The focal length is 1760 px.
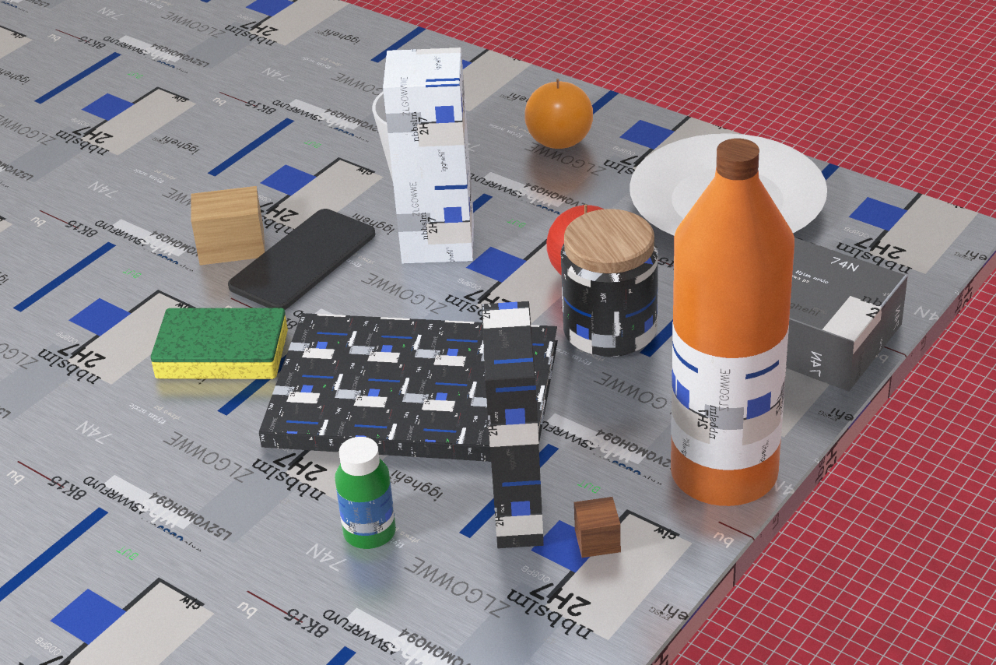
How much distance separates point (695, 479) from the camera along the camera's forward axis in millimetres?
1405

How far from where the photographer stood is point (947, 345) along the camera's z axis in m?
2.915

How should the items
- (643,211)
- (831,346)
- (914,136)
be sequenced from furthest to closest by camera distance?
(914,136), (643,211), (831,346)

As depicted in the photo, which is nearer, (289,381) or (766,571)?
(289,381)

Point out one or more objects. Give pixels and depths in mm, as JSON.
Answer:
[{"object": "bottle", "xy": [730, 335], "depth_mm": 1299}]

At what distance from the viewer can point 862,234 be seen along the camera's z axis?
5.512ft

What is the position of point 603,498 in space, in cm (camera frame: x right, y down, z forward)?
(8.3, 13.0, 138.0)

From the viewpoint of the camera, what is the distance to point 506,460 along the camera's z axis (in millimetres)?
1326

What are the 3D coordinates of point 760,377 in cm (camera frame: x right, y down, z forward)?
(19.8, 3.4, 133.0)

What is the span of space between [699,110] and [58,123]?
1.834 m

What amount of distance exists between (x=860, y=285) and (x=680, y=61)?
2.187 meters

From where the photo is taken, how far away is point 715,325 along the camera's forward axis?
51.02 inches

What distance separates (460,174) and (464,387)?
21.8 centimetres

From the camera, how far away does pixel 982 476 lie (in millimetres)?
2674

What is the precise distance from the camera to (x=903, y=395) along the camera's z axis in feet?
9.271

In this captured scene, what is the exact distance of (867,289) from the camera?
1.525 meters

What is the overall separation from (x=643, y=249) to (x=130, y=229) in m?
0.549

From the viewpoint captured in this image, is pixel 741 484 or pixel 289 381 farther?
pixel 289 381
